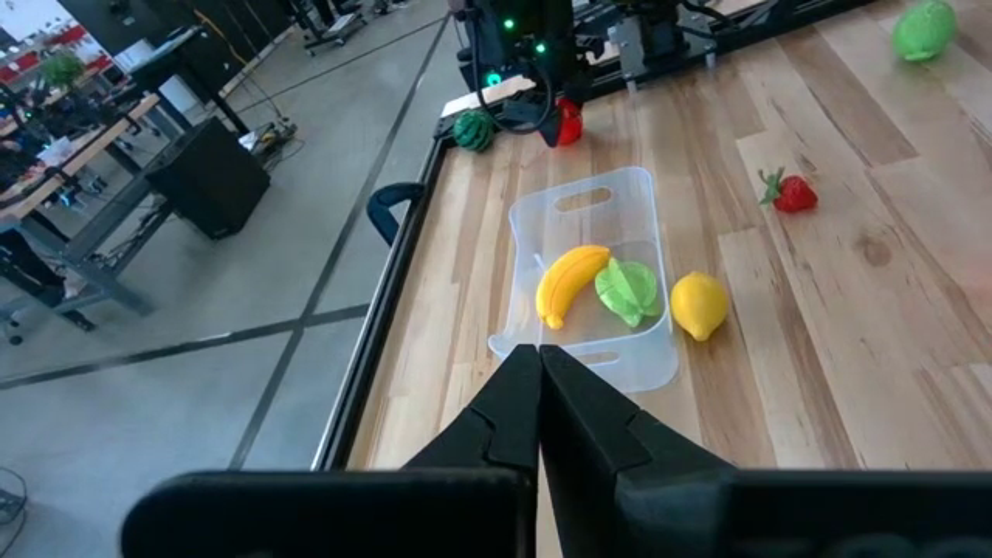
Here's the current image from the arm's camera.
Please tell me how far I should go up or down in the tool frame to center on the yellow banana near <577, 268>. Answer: down by 9.1 cm
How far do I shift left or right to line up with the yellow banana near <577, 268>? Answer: right by 6.0 cm
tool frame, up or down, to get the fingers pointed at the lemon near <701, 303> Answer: down
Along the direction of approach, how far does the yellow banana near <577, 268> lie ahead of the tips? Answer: 34.5 cm
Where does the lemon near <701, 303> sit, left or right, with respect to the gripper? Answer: right
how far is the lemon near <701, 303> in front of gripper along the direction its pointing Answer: 26.9 cm
